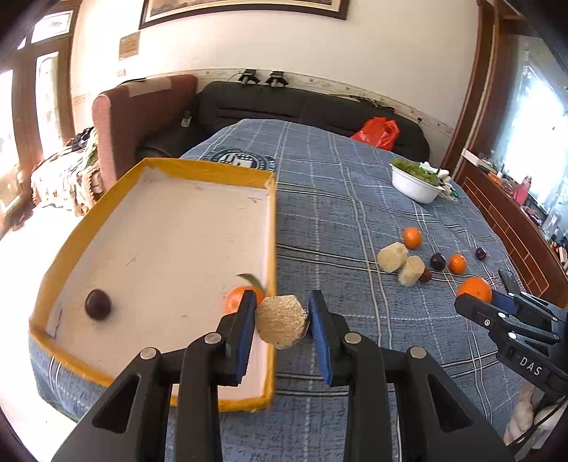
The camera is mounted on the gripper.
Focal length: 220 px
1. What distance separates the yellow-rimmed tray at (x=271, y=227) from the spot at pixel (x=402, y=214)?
About 11.7 inches, straight-line.
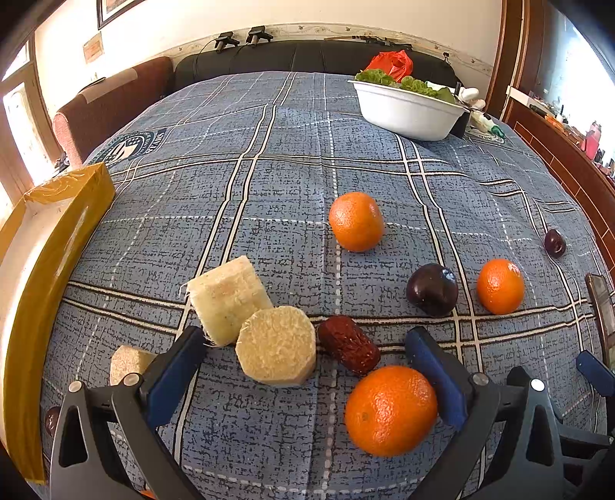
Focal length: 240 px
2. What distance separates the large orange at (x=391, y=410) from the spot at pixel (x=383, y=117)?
About 10.0 inches, straight-line.
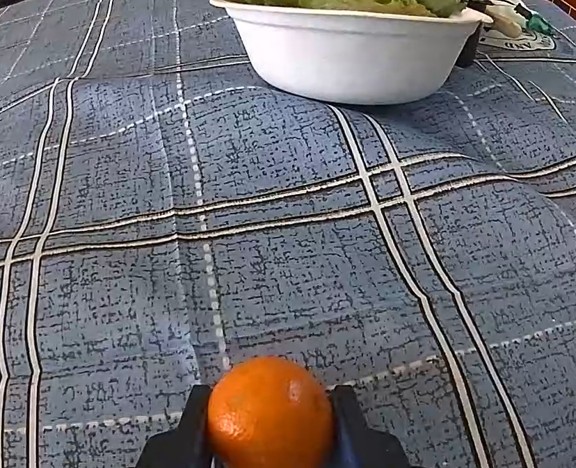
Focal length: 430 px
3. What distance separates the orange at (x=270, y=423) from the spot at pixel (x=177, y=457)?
About 0.9 inches, straight-line.
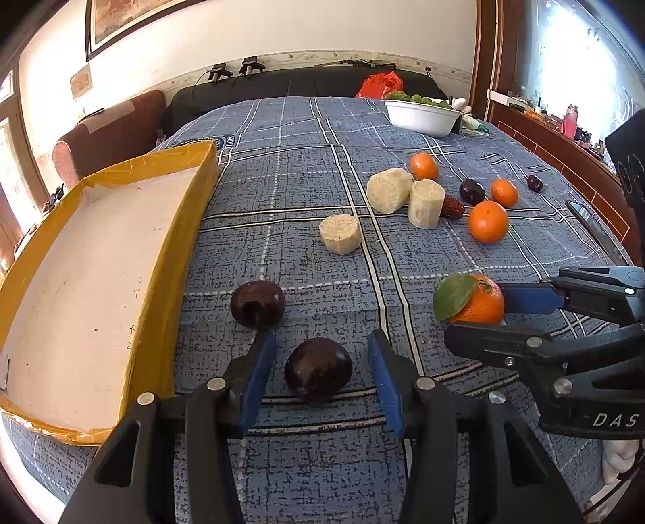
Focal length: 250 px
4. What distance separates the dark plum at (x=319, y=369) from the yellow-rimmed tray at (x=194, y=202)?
About 6.1 inches, straight-line.
